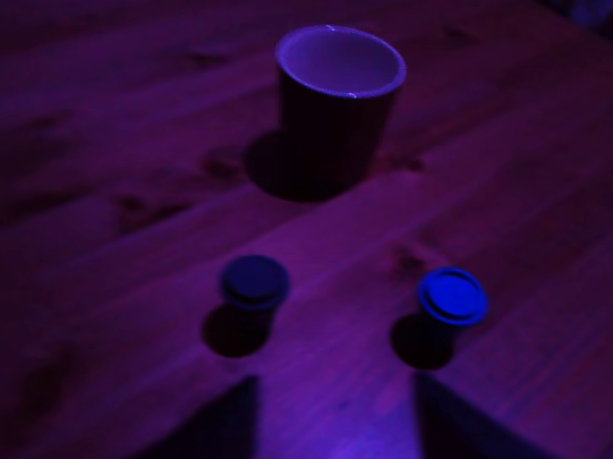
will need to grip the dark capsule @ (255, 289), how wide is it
3.5 cm.
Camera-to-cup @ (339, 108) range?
31.0 cm.
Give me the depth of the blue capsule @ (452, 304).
27.1 cm.
